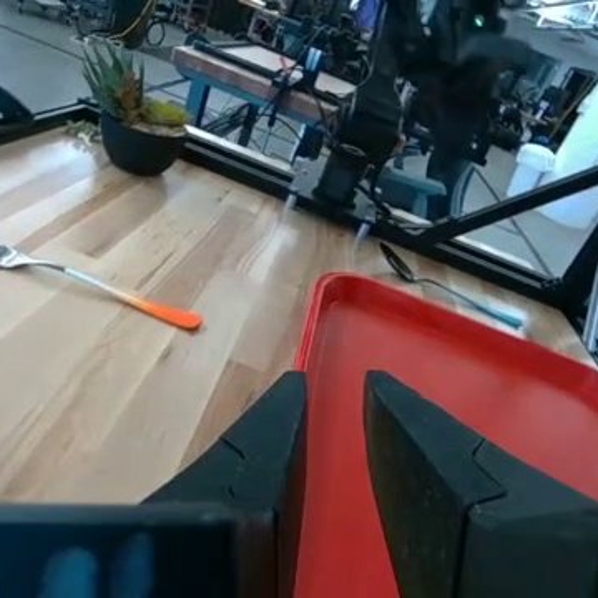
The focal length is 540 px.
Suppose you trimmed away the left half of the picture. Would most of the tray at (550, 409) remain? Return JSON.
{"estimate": "yes"}
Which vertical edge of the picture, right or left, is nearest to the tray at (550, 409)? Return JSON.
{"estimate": "right"}
